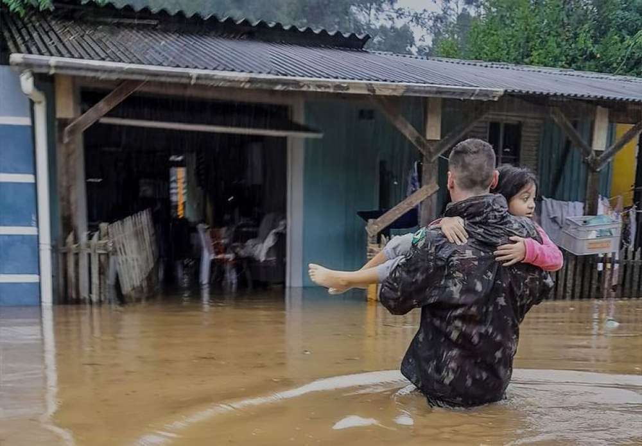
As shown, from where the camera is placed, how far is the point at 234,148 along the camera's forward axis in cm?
1081

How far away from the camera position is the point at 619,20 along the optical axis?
17750 millimetres

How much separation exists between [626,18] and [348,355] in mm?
17015

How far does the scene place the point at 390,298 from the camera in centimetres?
301

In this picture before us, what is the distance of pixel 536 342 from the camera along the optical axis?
5.84 meters

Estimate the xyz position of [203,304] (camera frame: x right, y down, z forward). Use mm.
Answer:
(-1470, 1023, 7402)

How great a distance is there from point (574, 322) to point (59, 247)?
5.92 m

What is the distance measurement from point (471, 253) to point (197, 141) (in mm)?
8617

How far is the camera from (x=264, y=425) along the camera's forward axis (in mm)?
3381

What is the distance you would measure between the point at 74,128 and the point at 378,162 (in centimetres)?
476

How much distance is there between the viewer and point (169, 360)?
187 inches

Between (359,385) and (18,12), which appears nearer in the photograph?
(359,385)

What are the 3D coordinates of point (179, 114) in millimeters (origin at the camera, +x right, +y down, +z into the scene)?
(-1894, -1452, 7891)

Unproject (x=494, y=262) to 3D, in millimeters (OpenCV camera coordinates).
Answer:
(870, 196, 2953)

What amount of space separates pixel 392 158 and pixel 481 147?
6.75 m

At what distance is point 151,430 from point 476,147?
2.32 meters

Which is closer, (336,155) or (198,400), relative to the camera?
(198,400)

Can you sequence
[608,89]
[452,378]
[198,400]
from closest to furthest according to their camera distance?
[452,378] → [198,400] → [608,89]

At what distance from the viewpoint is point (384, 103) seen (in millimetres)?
7137

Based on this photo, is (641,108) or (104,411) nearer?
(104,411)

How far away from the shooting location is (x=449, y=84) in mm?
7125

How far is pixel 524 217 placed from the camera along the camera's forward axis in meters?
3.17

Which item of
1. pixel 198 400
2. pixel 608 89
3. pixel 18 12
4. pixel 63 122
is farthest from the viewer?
pixel 608 89
